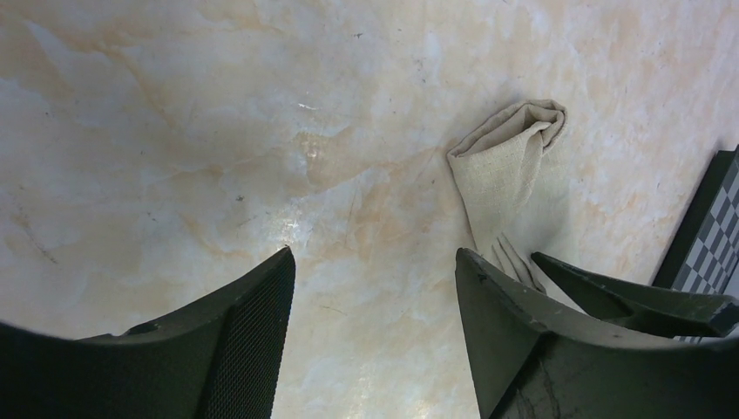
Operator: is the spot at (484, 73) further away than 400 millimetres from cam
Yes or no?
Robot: No.
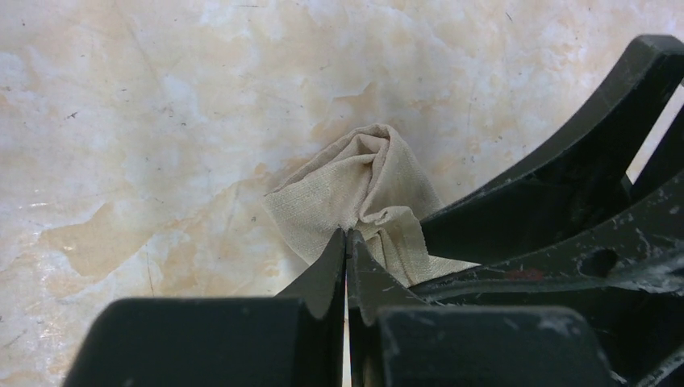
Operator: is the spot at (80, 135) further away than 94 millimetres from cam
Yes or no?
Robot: Yes.
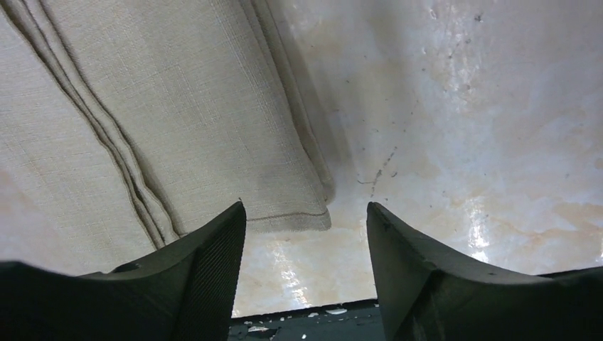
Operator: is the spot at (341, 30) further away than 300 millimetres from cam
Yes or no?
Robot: No.
